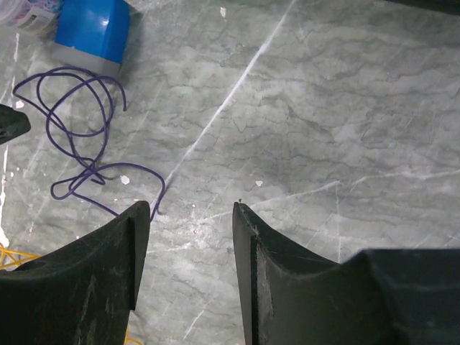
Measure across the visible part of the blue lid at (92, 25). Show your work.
Real size ~ 4.6 cm
Endpoints: (59, 19), (128, 33)
Size in pixels = sqrt((128 - 59)**2 + (33 - 19)**2) = 70 px
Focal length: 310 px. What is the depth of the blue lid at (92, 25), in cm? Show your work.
Distance from the camera = focal length * real size / size in pixels = 310 * 4.6 / 70 = 20.4 cm
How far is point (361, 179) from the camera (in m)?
0.179
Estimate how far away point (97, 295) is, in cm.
7.7
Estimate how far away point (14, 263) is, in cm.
27.6
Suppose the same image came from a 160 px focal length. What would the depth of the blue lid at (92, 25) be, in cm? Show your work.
Distance from the camera = focal length * real size / size in pixels = 160 * 4.6 / 70 = 10.5 cm
